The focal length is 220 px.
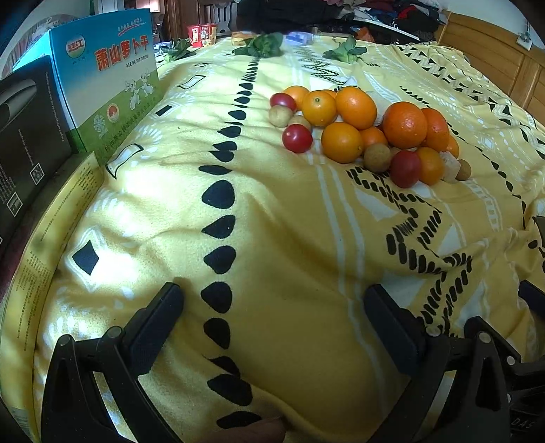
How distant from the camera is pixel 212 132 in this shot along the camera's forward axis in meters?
0.163

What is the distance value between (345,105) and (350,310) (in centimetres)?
15.3

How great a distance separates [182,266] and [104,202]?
0.089 m

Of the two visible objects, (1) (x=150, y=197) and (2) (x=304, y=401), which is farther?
(1) (x=150, y=197)

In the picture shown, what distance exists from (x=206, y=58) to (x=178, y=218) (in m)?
0.544

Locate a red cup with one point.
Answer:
[201,34]

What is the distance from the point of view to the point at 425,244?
107 mm

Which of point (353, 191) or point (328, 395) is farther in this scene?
point (353, 191)

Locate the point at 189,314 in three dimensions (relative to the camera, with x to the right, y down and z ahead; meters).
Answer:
(-0.036, 0.040, 0.082)

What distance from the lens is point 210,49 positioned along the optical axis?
52.7cm

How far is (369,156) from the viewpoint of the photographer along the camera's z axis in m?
0.156

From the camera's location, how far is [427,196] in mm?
139

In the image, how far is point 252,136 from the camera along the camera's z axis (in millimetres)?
177

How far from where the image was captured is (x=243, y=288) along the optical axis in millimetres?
89

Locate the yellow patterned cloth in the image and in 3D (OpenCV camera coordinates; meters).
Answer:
(282, 237), at (0.005, 0.008, 0.104)

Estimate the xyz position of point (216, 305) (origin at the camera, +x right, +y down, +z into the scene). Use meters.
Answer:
(-0.024, 0.035, 0.084)

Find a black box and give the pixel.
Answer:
(26, 131)

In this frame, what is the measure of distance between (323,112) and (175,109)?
0.159 meters

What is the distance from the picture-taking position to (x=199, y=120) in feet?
0.615
